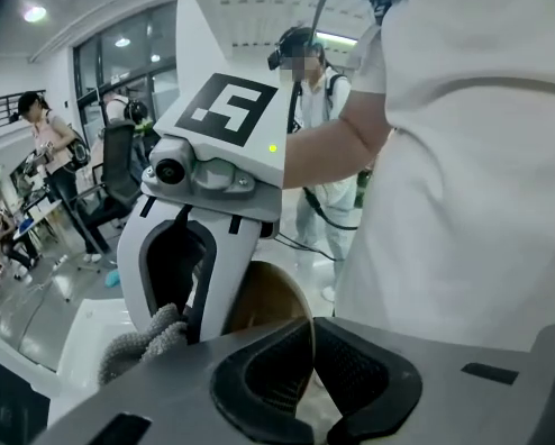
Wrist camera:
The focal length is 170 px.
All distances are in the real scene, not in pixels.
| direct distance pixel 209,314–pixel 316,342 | 7.3 cm. |
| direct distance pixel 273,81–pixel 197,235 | 13.2 cm. |
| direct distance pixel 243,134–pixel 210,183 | 4.1 cm. |
